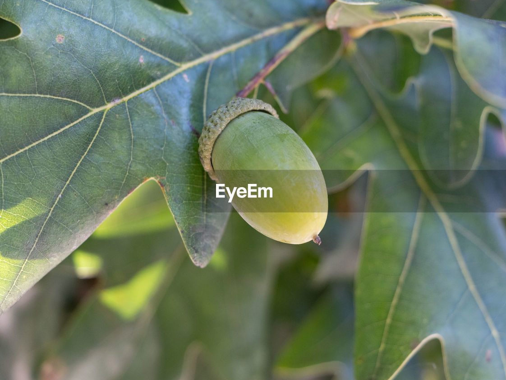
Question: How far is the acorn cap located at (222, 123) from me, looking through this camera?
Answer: ~9.7 cm.

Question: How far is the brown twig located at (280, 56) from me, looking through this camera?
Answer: ~11.4 cm.

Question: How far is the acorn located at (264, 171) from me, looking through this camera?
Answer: ~8.8 cm.

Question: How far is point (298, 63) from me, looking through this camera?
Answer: ~11.8 cm.

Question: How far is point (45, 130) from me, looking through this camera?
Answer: ~9.0 cm.

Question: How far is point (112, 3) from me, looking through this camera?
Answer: ~9.7 cm.

